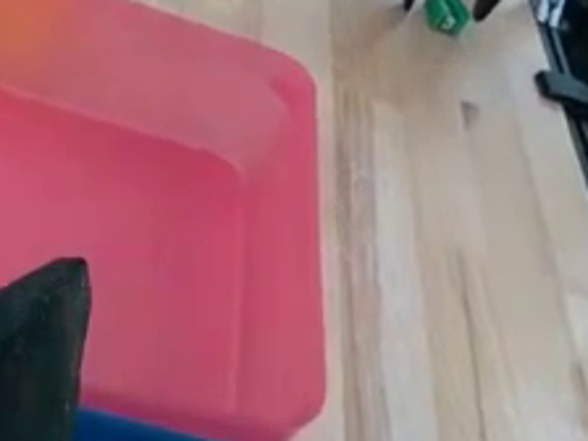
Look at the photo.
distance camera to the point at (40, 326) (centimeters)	9.2
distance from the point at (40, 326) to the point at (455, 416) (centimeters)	33.2
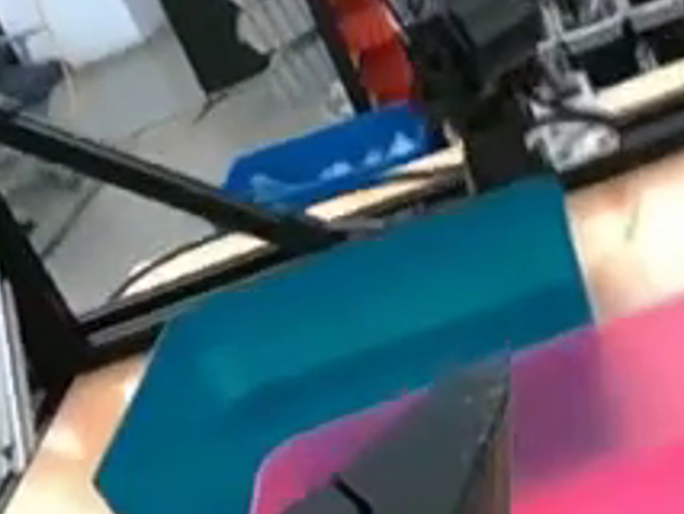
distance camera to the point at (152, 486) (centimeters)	52.9
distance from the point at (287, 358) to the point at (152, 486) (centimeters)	15.8
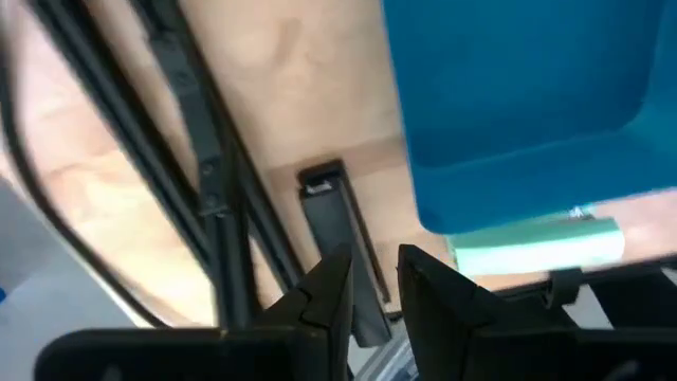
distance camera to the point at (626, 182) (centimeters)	20.6
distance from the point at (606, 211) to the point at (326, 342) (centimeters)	31.9
